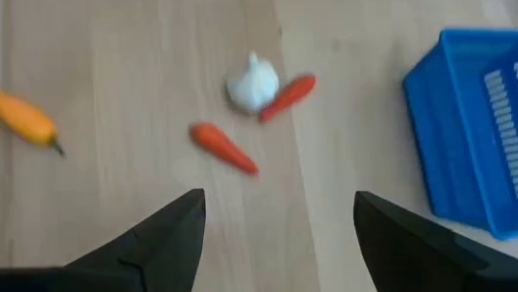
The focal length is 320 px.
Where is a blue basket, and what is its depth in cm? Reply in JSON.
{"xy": [484, 85], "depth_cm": 29.9}
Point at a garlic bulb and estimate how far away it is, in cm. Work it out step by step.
Position in the image: (253, 87)
Endpoints: (238, 105), (271, 65)
Span in pixels = √((271 - 238)² + (105 - 65)²) = 52 px
True span ≈ 3.6 cm
Distance from the camera = focal length · true span / span in pixels = 320 · 3.6 / 52 = 22.2 cm
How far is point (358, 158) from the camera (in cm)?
25.4
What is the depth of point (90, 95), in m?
0.209
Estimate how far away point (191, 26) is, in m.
0.239
